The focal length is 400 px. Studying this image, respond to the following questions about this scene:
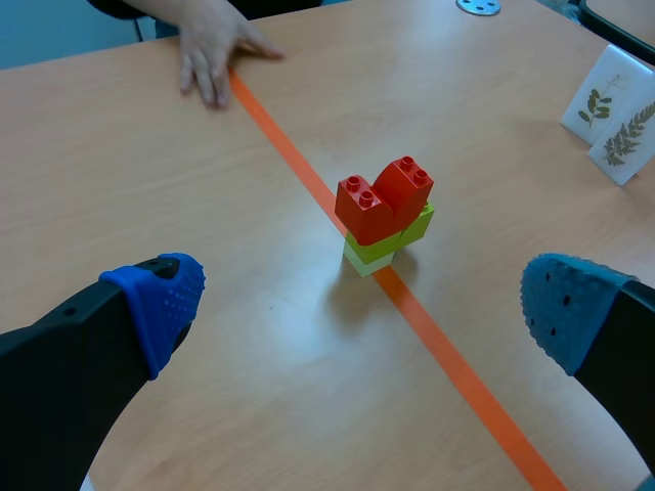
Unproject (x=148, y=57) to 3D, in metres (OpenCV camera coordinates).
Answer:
(-0.223, -0.239, 0.488)

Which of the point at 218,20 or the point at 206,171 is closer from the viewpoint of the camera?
the point at 206,171

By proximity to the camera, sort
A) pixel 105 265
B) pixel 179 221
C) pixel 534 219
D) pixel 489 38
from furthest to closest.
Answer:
1. pixel 489 38
2. pixel 534 219
3. pixel 179 221
4. pixel 105 265

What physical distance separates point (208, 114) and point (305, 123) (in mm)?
107

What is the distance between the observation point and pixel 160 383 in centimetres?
28.3

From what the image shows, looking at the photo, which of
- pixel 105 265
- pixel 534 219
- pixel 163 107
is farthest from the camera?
pixel 163 107

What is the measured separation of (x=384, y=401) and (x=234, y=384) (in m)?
0.107

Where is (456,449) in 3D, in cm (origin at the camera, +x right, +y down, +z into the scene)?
(8.6, 13.4, 27.2)

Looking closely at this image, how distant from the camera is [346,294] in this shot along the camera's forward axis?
0.331m

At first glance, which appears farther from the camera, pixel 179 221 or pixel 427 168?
pixel 427 168

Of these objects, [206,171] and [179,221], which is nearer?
[179,221]

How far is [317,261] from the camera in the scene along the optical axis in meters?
0.346

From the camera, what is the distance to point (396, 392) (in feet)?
0.953

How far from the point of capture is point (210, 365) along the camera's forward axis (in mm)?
292

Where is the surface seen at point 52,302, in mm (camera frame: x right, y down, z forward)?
(-217, 38, 310)

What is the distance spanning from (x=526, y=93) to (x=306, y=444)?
18.77 inches

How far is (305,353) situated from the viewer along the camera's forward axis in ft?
0.991

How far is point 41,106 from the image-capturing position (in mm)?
429

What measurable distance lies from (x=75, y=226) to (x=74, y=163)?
80mm

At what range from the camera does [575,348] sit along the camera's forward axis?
0.299 ft

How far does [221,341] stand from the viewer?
303 mm

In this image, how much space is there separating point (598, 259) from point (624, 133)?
0.156 m

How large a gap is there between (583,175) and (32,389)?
1.612ft
